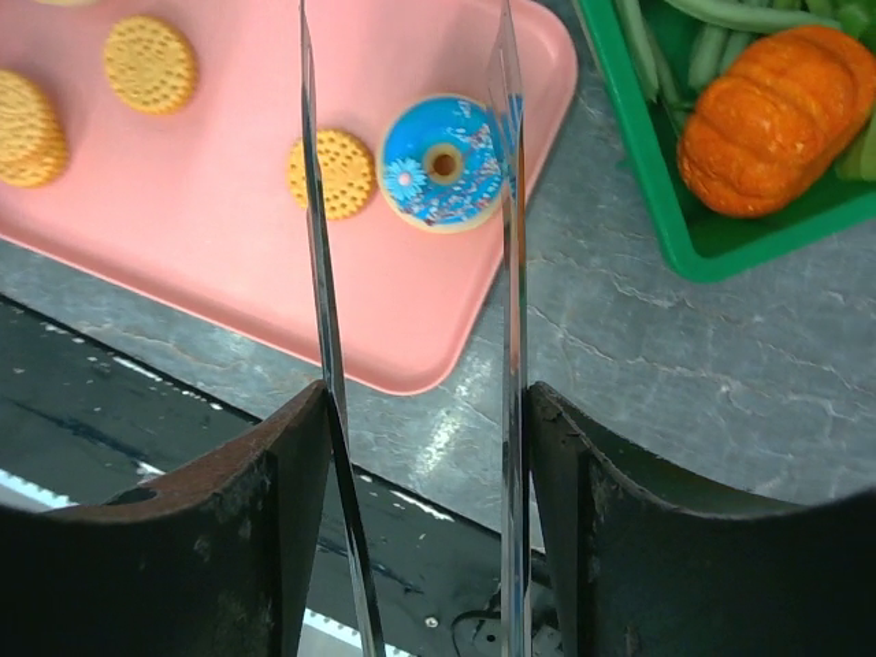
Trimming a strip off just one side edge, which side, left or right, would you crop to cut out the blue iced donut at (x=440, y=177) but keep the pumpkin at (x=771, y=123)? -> Left
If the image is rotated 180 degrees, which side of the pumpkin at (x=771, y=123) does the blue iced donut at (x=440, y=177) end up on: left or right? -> Right
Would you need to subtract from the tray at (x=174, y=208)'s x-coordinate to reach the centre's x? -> No
